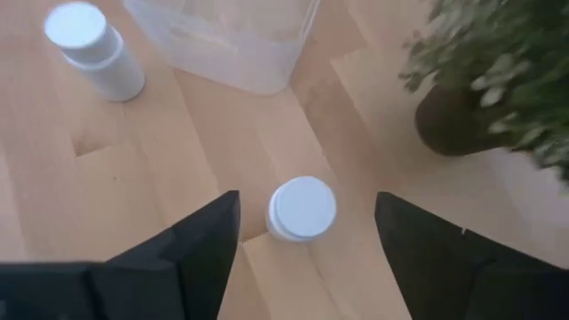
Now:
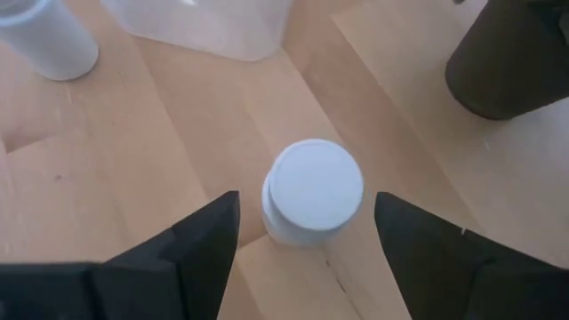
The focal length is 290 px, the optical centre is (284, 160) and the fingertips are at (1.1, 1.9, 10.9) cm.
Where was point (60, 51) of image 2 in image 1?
[121, 83]
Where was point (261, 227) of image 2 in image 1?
[264, 226]
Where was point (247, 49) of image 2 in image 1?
[261, 86]
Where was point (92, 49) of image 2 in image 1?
[141, 77]
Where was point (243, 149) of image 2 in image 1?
[253, 166]
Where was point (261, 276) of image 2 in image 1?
[262, 262]
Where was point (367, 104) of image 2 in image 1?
[352, 137]
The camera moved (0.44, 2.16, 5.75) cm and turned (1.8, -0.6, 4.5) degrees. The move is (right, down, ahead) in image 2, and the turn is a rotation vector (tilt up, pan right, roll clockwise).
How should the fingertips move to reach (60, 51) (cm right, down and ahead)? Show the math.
Match in image 1: (121, 83)
Lens distortion: small
With the camera's turn undone = (121, 83) rotated by (-1.8, 0.6, -4.5) degrees = (121, 106)
Disparity in x = 121 − 60 = 61 px
Pixels from centre = 121 − 284 = -163 px
Depth = (focal length × move right − pixels from centre × move ahead) / disparity = (290 × 0.44 − (-163) × 5.75) / 61 = (127.6 − (-937.25)) / 61 = 1064.85 / 61 = 17.5 cm
Right of the camera ≈ -13.7 cm
Down from the camera ≈ -6.6 cm
Offset = (right, down, depth) − fingertips = (-13.7, -6.6, 17.5) − (1.1, 1.9, 10.9) = (-14.8, -8.5, 6.6) cm
Between the fingers? no
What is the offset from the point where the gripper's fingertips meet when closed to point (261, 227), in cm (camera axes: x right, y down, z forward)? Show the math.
Match in image 1: (264, 226)
Lens distortion: small
With the camera's turn undone = (264, 226) rotated by (-1.8, 0.6, -4.5) degrees = (273, 237)
Disparity in x = 273 − 261 = 12 px
Pixels from centre = 273 − 284 = -11 px
Depth = (focal length × move right − pixels from centre × move ahead) / disparity = (290 × 0.44 − (-11) × 5.75) / 12 = (127.6 − (-63.25)) / 12 = 190.85 / 12 = 15.9 cm
Right of the camera = (x − centre x) × depth / focal length = (261 − 284) × 15.9 / 290 = -1.3 cm
Down from the camera = (y − centre y) × depth / focal length = (227 − 160) × 15.9 / 290 = 3.7 cm
Offset = (right, down, depth) − fingertips = (-1.3, 3.7, 15.9) − (1.1, 1.9, 10.9) = (-2.4, 1.8, 5.0) cm
Between the fingers? no
